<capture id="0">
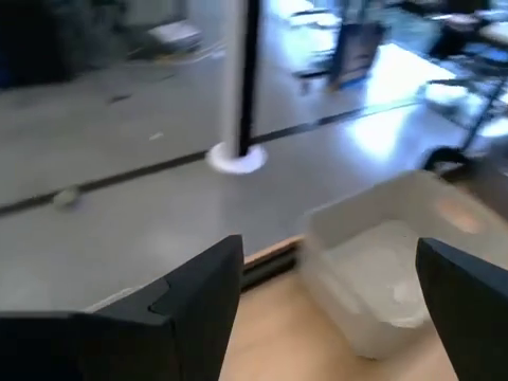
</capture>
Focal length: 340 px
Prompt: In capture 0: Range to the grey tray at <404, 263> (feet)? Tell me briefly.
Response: Estimated at 1.3 ft.

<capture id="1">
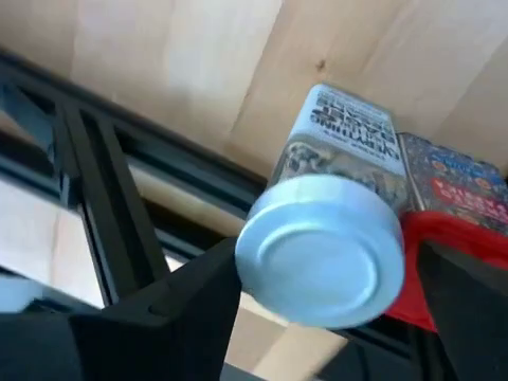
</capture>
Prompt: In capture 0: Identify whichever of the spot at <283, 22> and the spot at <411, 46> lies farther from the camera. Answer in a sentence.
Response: My answer is the spot at <283, 22>.

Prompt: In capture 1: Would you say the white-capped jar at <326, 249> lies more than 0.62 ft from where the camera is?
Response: nope

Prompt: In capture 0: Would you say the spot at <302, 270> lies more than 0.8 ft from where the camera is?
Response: yep

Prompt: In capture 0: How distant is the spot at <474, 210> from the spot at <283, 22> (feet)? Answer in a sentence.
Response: It comes to 13.3 ft.

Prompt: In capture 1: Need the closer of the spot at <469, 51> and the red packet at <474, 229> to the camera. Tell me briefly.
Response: The red packet at <474, 229>, it seems.

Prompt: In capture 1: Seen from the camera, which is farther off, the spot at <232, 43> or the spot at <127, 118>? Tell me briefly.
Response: Probably the spot at <127, 118>.

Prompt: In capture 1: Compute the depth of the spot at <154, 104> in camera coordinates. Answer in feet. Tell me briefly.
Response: Close to 0.6 ft.

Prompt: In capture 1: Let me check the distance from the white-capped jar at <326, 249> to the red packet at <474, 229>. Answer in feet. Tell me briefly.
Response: Best guess: 0.2 ft.

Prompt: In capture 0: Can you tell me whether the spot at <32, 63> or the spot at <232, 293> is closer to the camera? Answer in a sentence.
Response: The spot at <232, 293> is closer to the camera.

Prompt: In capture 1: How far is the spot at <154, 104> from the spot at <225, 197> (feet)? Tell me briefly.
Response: Roughly 0.2 ft in a straight line.

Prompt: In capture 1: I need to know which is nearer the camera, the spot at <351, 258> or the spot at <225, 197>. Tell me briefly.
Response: Looks like the spot at <351, 258>.

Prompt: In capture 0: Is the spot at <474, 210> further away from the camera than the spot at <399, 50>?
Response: nope

